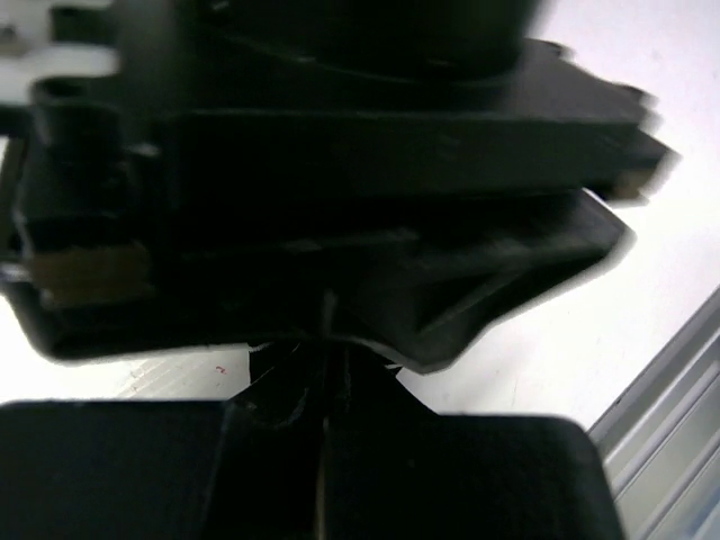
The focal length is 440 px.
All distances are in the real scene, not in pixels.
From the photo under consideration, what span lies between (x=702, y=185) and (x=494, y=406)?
0.165 meters

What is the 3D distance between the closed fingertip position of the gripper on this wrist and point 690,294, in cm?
18.8

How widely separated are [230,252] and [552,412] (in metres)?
0.182

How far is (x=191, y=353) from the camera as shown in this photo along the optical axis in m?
0.142

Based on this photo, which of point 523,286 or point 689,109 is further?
point 689,109

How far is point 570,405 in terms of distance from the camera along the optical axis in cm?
19.4

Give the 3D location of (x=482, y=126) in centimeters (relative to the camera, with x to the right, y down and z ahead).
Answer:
(1.5, -1.7, 5.2)

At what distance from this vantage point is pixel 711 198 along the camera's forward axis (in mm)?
227

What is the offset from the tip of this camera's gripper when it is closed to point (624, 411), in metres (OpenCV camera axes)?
(0.131, 0.047, 0.055)

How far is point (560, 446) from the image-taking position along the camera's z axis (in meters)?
0.032

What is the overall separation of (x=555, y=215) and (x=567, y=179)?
0.018 m

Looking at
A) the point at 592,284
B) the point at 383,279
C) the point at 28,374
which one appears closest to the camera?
the point at 383,279

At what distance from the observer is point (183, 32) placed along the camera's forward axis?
5.2cm

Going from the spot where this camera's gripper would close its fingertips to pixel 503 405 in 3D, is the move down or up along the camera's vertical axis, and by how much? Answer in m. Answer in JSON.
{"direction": "down", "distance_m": 0.037}

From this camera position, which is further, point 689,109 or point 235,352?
point 689,109

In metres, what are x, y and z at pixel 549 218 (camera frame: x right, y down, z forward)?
(0.035, -0.010, 0.080)

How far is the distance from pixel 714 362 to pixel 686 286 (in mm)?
43

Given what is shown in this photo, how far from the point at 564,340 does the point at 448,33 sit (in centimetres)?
17.2

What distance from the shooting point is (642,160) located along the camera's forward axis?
0.068 metres

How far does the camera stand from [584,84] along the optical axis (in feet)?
0.223

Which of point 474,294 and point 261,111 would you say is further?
point 474,294

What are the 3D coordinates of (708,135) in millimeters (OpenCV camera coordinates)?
(183, -72, 228)

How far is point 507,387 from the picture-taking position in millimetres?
183

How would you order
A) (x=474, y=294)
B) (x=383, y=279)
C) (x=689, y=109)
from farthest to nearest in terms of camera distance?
1. (x=689, y=109)
2. (x=474, y=294)
3. (x=383, y=279)

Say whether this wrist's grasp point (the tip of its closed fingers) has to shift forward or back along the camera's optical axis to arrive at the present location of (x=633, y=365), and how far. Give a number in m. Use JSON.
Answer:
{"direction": "forward", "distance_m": 0.058}

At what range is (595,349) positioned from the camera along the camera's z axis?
7.84 inches

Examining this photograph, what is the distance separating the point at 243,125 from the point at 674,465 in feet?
0.852
